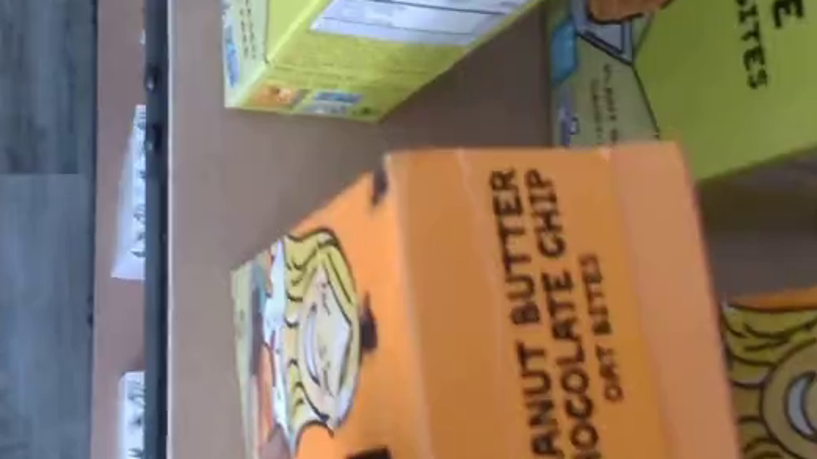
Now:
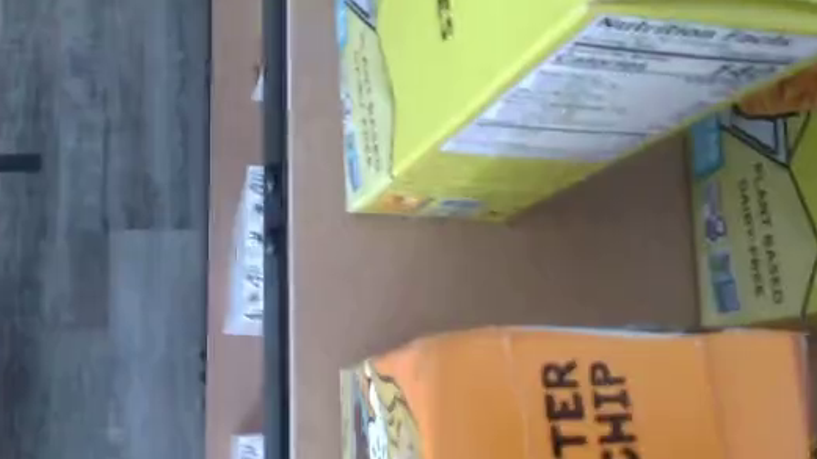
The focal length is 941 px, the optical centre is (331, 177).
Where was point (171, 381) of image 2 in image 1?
[57, 326]
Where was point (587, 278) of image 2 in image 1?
hidden
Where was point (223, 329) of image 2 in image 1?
[111, 273]
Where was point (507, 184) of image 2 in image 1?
[376, 72]
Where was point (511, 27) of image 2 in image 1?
out of view
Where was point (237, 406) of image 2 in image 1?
[125, 349]
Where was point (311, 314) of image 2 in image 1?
[189, 204]
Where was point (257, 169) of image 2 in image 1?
[145, 108]
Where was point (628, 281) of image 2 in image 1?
hidden
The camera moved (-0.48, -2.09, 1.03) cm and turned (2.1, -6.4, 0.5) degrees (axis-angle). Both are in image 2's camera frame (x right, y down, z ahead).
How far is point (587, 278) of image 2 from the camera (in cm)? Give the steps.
Same point in image 1: hidden, so can't triangulate
Depth by eye ≈ 28.4 cm
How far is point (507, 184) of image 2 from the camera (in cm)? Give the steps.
Same point in image 1: (376, 72)
Lens distortion: small
Corrected for the turn = (376, 72) rotated by (-2.1, 6.4, -0.5) degrees = (481, 105)
Disparity in y = 105 − 184 = -79 px
Pixels from centre = 105 − 177 = -72 px
Depth = (focal length × move down − pixels from centre × move ahead) ÷ disparity = (941 × (-2.09) − (-72) × 1.03) ÷ (-79) = (-1966.69 − (-74.16)) ÷ (-79) = -1892.53 ÷ (-79) = 24.0 cm
